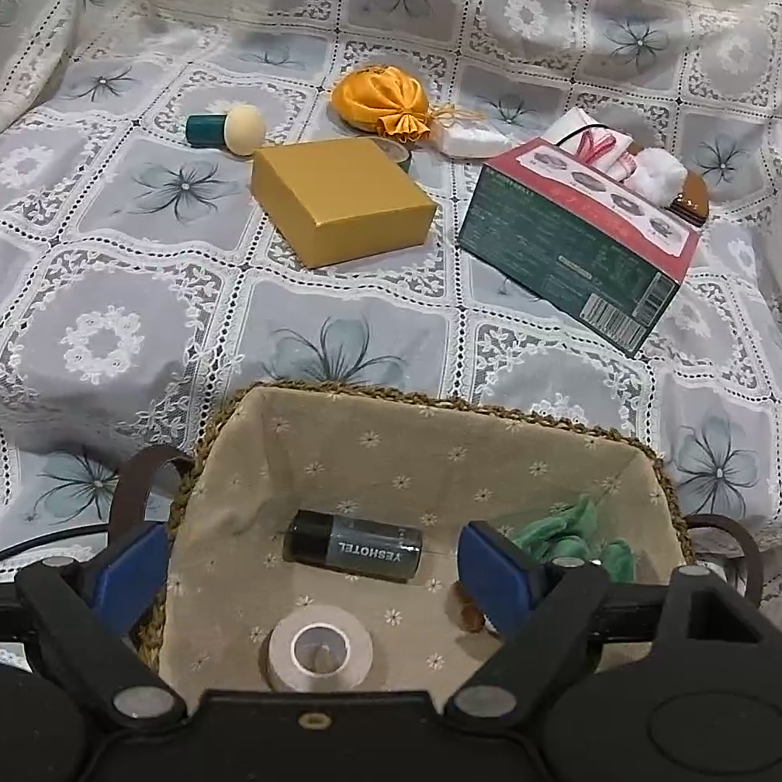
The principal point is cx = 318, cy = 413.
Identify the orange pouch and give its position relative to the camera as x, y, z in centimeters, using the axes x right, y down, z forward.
(4.9, -23.8, 42.9)

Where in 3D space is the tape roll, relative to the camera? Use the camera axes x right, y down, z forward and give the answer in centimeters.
(0.1, 12.4, 25.7)

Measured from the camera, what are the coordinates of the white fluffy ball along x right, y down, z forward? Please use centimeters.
(29.8, -19.4, 41.8)

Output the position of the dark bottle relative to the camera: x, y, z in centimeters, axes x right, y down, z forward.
(1.9, 7.9, 29.5)

